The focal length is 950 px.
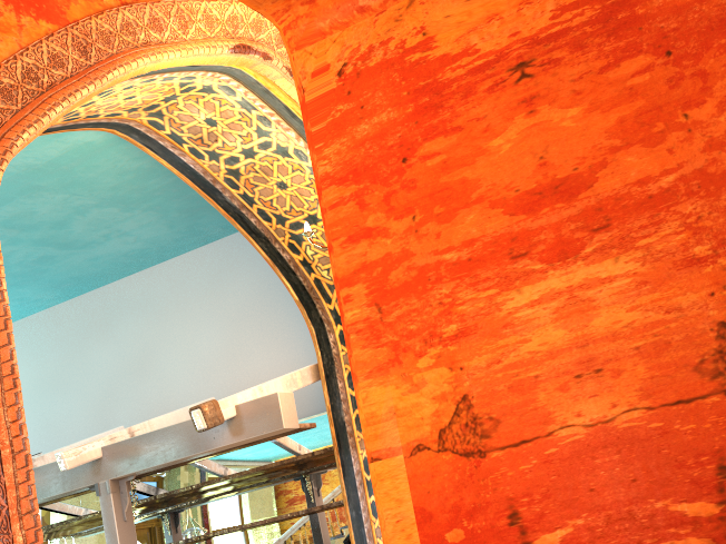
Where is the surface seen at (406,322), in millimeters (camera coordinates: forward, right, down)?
(2114, 97, 110)

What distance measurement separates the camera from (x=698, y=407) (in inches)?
67.7

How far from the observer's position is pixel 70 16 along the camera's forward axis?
16.3 ft

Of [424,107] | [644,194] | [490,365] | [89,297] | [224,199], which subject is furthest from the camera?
[89,297]

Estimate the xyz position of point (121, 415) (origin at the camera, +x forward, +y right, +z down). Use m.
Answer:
(9.62, -2.26, 1.40)

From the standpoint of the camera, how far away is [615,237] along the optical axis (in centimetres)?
186

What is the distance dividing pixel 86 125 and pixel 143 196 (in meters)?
1.61

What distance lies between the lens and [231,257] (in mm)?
9096

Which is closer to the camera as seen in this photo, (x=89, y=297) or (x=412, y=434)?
(x=412, y=434)

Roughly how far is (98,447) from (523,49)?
6.22m

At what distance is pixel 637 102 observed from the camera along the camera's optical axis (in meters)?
1.87

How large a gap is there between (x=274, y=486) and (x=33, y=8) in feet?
15.7

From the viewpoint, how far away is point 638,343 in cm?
180

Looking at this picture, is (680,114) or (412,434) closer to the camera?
(680,114)

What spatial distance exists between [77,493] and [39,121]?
4.28m

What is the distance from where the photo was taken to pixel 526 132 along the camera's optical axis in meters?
2.01

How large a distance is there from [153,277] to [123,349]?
0.77m

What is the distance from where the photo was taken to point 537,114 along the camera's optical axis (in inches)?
78.7

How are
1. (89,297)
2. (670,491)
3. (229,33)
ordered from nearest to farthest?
1. (670,491)
2. (229,33)
3. (89,297)

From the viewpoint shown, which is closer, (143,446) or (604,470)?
(604,470)

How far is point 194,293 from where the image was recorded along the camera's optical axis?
929 cm

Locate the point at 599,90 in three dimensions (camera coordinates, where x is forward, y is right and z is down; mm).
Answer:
(1925, 470, -370)

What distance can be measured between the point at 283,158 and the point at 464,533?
16.6ft
